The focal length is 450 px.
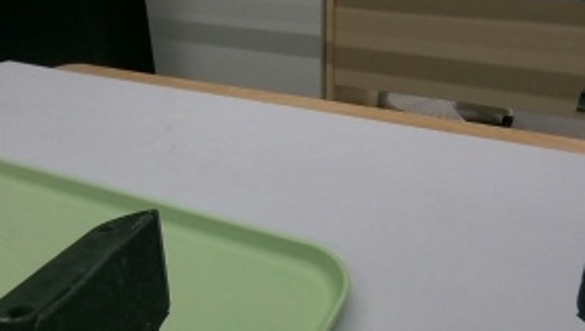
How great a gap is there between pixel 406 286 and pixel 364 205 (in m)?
0.08

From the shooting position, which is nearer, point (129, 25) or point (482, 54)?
point (482, 54)

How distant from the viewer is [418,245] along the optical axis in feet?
0.84

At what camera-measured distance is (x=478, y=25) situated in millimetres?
1208

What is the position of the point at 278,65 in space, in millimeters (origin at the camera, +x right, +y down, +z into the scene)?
(-44, -335, 1555)

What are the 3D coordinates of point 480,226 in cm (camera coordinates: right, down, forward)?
(11.8, 3.8, 27.0)

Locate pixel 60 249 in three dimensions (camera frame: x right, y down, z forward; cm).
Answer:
(-12.8, 4.7, 26.0)

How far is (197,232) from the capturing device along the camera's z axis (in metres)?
0.27

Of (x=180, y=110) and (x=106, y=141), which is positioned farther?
(x=180, y=110)

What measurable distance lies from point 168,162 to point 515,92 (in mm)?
1157

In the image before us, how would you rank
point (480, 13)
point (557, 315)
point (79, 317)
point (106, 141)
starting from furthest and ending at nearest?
point (480, 13) > point (106, 141) > point (557, 315) > point (79, 317)

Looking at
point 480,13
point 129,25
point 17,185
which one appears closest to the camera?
point 17,185

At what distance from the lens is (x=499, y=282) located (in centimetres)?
22.4

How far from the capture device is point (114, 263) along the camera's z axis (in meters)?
0.07

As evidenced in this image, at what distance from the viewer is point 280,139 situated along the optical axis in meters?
0.40

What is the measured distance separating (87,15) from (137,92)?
841 millimetres

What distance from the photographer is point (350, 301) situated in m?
0.22

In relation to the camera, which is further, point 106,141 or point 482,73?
point 482,73

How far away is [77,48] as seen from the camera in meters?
1.27

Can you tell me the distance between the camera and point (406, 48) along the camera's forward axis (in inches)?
52.24

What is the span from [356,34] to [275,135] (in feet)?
3.47

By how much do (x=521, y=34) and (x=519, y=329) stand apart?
117.9cm

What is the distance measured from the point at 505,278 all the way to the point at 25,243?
0.27 meters
